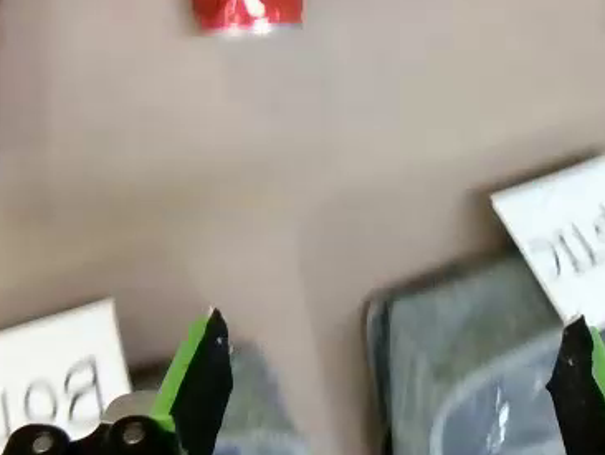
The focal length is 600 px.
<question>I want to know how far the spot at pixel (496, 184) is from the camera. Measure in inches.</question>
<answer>13.6 in</answer>
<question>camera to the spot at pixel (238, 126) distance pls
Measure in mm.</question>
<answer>288 mm</answer>
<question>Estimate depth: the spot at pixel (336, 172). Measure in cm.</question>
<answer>31.1 cm</answer>
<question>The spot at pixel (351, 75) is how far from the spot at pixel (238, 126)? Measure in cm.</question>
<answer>6.4 cm</answer>
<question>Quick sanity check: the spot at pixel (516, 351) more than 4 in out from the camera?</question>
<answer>Yes</answer>
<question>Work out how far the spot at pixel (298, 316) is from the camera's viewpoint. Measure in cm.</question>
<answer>32.4 cm</answer>
